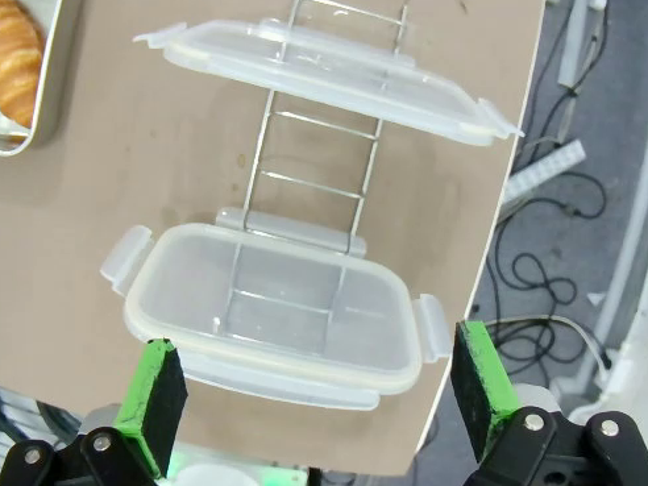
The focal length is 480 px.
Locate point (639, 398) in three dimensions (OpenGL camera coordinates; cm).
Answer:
(99.5, -49.5, -123.3)

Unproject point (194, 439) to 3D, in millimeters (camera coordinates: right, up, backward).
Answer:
(-130, -197, -443)

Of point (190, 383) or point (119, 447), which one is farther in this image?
point (190, 383)

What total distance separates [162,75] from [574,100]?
1.297 m

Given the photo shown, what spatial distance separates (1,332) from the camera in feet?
1.347

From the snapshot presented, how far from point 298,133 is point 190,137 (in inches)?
3.50

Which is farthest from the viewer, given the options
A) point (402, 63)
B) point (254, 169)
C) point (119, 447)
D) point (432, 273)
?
point (432, 273)

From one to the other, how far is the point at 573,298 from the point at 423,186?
1283 millimetres

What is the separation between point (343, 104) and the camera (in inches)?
8.42

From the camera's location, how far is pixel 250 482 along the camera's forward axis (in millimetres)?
603

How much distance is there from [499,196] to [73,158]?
374 mm

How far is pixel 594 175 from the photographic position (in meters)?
1.320

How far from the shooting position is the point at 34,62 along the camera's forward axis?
1.083ft

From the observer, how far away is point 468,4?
359 mm

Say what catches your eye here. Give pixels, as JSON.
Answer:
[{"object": "lids", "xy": [277, 294]}]

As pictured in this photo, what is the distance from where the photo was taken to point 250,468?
60.7 centimetres

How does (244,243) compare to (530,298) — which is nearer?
(244,243)

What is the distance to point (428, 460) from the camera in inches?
59.83
